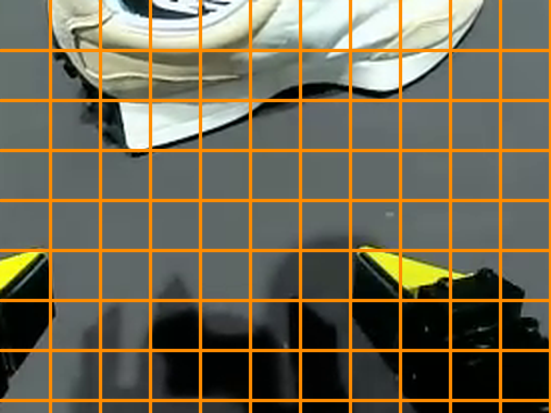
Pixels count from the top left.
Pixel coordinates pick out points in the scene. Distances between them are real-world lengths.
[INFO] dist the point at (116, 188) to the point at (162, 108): 54 mm.
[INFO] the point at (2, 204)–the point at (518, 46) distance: 371 mm.
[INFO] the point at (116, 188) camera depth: 227 mm.
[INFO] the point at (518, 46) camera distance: 265 mm.
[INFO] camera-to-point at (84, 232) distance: 220 mm.
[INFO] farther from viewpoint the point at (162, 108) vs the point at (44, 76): The point at (44, 76).
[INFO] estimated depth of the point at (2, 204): 220 mm.
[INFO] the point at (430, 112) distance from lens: 247 mm.
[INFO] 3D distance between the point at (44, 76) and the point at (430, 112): 255 mm.
